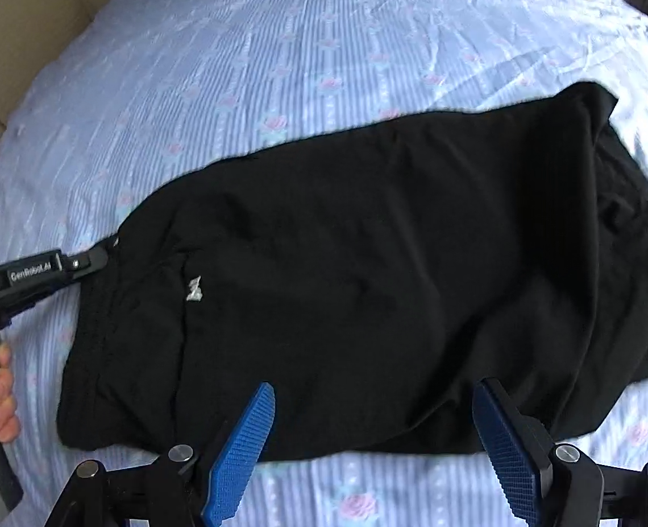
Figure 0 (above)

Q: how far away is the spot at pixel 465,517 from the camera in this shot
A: Depth: 16.1 cm.
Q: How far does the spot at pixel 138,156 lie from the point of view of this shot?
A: That's 32.9 cm.
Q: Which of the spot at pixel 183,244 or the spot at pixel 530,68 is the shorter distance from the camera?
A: Going with the spot at pixel 183,244.
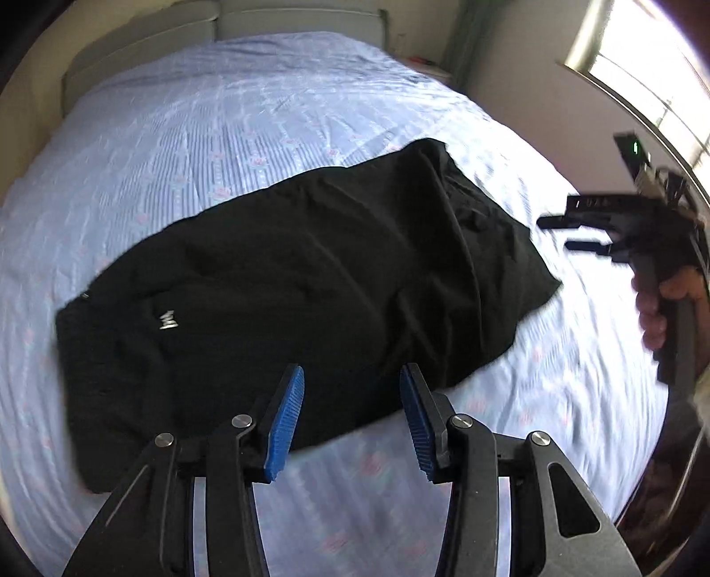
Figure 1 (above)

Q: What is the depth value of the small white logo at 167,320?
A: Looks like 17.9 cm.
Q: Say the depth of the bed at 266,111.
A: About 39.1 cm from the camera.
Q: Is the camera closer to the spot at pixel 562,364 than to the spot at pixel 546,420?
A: No.
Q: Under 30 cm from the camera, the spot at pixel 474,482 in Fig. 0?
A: Yes.
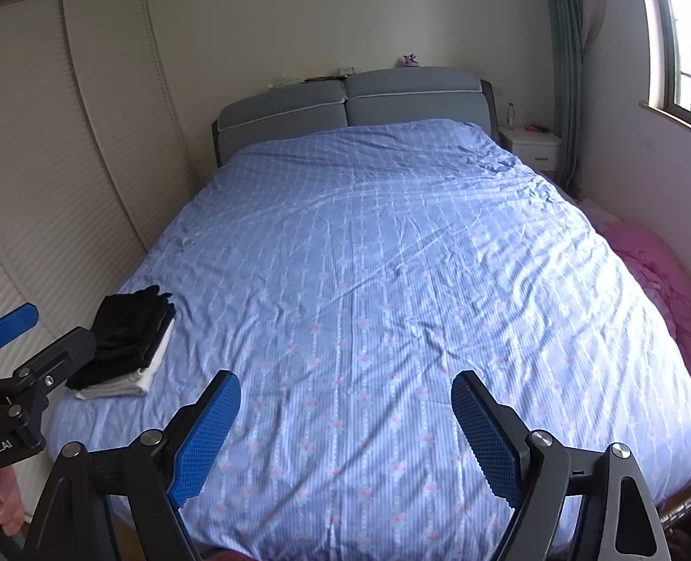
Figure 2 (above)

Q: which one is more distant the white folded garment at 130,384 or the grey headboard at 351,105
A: That would be the grey headboard.
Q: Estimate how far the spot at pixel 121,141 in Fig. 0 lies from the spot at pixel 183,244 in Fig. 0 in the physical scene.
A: roughly 21.8 cm
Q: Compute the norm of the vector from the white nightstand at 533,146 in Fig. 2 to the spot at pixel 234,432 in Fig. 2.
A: About 225.4 cm, straight-line.
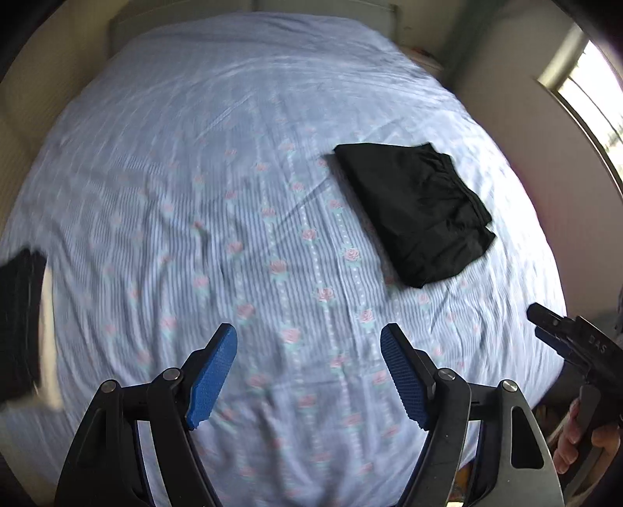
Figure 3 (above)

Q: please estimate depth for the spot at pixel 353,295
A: The camera is 32.5 cm from the spot at pixel 353,295.
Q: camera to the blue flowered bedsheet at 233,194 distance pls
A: I'd estimate 34.6 cm.
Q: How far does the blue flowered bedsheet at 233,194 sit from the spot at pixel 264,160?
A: About 8.6 cm, straight-line.
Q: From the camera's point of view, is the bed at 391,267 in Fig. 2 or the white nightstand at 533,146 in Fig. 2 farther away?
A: The white nightstand.
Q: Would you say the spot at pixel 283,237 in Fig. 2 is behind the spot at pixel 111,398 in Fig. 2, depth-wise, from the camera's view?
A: Yes.
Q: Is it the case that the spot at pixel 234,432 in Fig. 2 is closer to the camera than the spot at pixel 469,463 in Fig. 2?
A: No.
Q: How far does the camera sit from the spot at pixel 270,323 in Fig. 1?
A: Around 19.3 cm.
